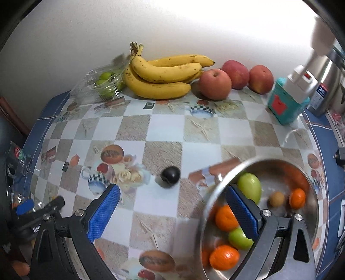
Does the dark plum at (170, 175) surpass 5.7 cm in width? (yes/no)
no

The bananas at (164, 75) vs the dark plum at (170, 175), which is nearer the lens?
the dark plum

